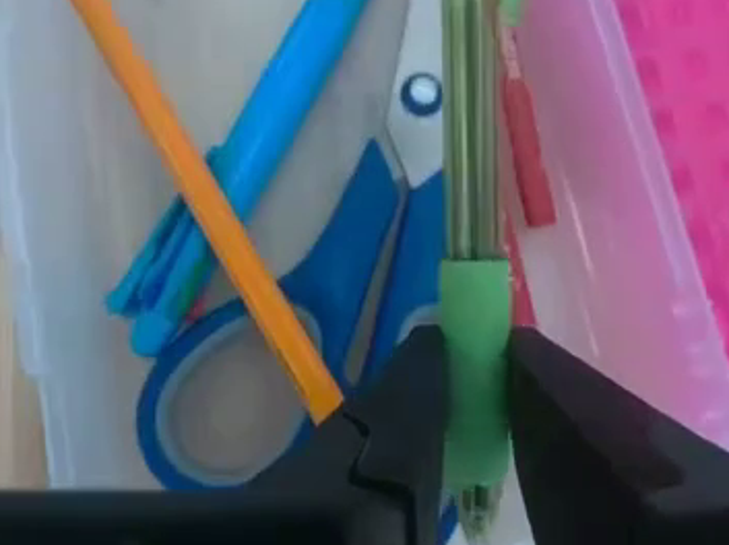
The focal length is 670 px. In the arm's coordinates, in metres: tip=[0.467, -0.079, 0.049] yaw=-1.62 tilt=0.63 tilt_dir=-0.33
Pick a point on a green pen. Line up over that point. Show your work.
Green pen: at (469, 108)
Where the gripper would land: (475, 350)
Error right in the picture ≈ -0.006 m
Error up in the picture ≈ 0.033 m
Picture right, in the arm's axes = (cos(yaw), sin(yaw)) = (cos(-1.62), sin(-1.62)) = (-0.049, -0.999)
Picture up, in the arm's axes = (-sin(yaw), cos(yaw)) = (0.999, -0.049)
Move = error right × picture right + error up × picture up = -0.006 × (-0.049, -0.999) + 0.033 × (0.999, -0.049) = (0.033, 0.004) m
New position = tip + move = (0.467, -0.079) + (0.033, 0.004) = (0.500, -0.075) m
Length of the move = √(0.033² + 0.004²) = 0.033 m
Lined up to begin with (within 0.02 m)? 0.033 ≥ 0.02, so no
